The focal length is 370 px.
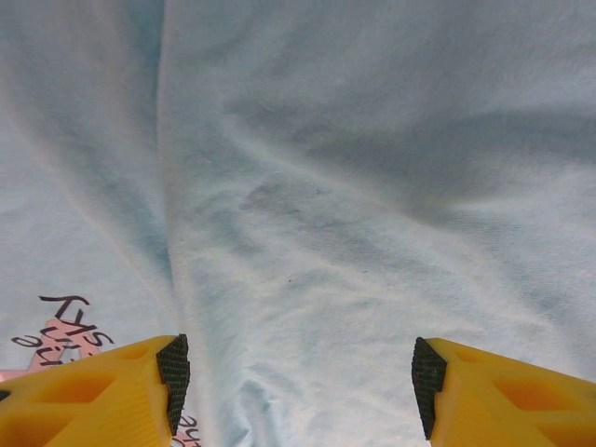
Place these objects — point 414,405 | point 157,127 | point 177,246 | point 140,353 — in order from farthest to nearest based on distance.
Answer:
point 414,405, point 177,246, point 157,127, point 140,353

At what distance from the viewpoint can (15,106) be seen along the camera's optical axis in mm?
110

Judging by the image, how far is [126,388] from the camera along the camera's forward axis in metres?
0.064

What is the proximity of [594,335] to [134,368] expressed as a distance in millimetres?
154

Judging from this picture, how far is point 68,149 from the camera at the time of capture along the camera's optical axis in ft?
0.383

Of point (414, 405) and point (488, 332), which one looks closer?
point (488, 332)

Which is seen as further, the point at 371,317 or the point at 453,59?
the point at 371,317

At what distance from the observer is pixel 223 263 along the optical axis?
0.430ft

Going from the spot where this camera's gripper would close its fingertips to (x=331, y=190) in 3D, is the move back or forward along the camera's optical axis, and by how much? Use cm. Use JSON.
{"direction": "forward", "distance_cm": 2.0}

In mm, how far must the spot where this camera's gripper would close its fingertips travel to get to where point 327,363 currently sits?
72

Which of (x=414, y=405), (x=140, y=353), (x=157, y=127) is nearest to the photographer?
(x=140, y=353)

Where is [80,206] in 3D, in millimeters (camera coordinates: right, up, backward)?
(-77, 6, -130)

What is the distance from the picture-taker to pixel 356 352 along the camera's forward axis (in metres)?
0.152

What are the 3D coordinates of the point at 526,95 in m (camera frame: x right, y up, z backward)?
(0.058, 0.032, -0.091)

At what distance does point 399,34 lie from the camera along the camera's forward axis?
3.43 inches

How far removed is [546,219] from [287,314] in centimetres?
9.4

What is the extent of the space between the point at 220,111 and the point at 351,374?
123 millimetres

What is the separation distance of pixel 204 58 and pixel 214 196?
42mm

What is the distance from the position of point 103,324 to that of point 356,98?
15.0 cm

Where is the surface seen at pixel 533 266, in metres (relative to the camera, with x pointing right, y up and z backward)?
(0.078, -0.014, -0.119)

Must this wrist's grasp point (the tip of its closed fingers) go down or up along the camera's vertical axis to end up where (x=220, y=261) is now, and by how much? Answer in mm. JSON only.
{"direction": "up", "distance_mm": 20}

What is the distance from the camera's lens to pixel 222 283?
13.7 centimetres

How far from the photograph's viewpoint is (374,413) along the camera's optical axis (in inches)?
6.96

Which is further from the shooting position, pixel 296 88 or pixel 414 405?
pixel 414 405

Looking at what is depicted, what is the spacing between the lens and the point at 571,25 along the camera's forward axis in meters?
0.082

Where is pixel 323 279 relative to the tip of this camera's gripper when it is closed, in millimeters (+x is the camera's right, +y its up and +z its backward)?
(8, 13, -38)

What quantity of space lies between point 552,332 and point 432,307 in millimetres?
46
